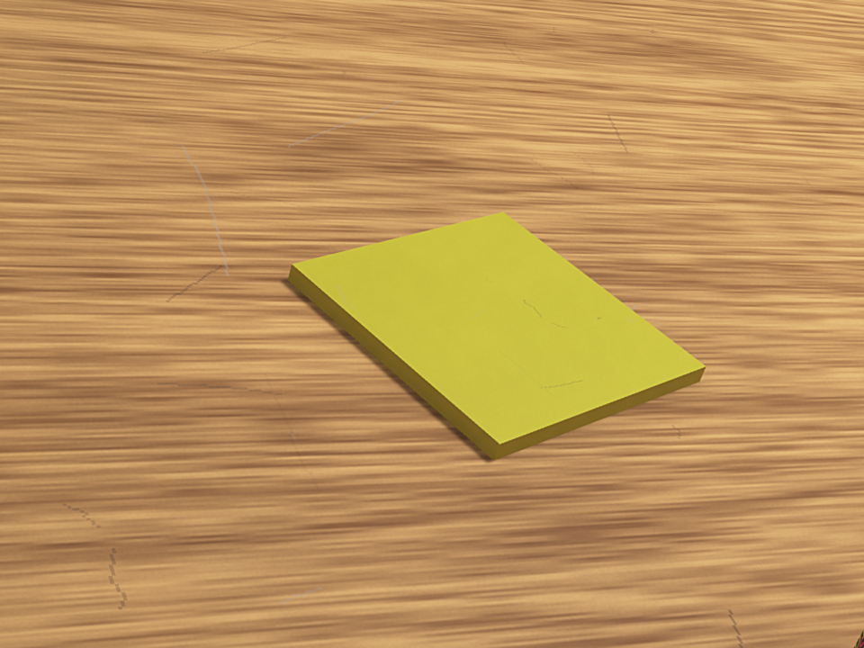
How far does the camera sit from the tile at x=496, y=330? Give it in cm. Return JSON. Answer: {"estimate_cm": 38.9}
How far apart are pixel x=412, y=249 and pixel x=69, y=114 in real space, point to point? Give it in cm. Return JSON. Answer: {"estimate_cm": 9.3}
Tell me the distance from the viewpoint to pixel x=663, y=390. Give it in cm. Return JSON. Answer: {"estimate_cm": 39.2}
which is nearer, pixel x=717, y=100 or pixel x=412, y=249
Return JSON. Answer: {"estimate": "pixel x=412, y=249"}
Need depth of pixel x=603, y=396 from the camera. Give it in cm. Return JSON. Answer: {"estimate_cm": 37.8}
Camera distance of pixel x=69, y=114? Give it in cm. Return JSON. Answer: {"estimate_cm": 42.8}
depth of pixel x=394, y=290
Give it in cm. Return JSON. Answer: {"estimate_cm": 39.2}
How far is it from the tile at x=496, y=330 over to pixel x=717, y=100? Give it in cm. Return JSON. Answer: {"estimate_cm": 18.4}
